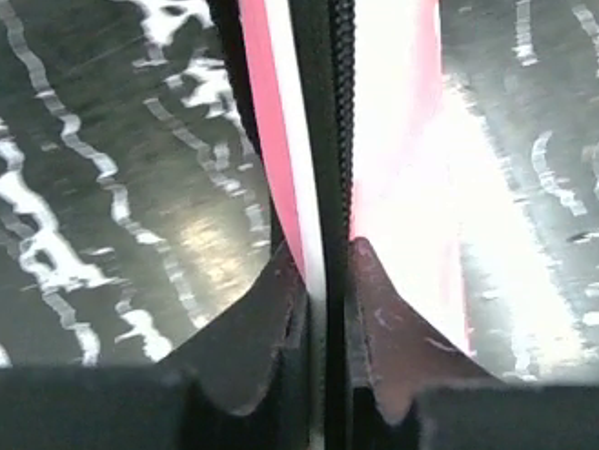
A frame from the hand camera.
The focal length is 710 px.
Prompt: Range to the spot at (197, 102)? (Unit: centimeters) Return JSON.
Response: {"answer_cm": 30.0}

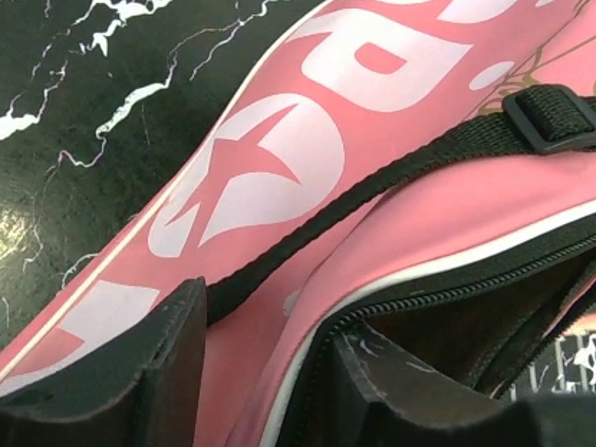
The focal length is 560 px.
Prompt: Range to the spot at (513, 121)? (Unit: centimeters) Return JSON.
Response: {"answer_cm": 14.4}

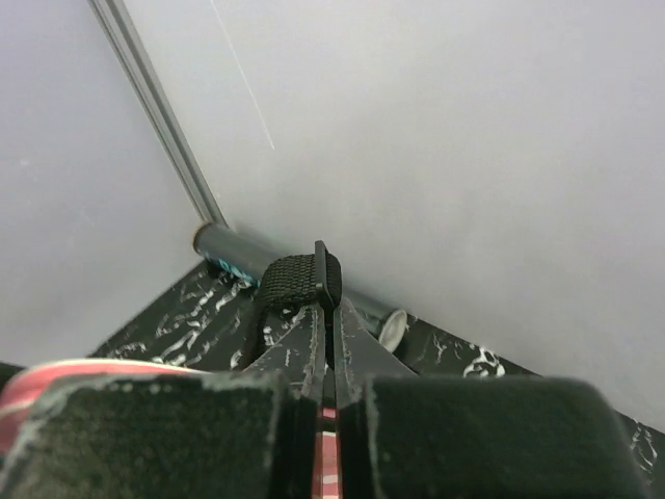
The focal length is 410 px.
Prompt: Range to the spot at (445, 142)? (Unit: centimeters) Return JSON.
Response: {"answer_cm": 35.7}

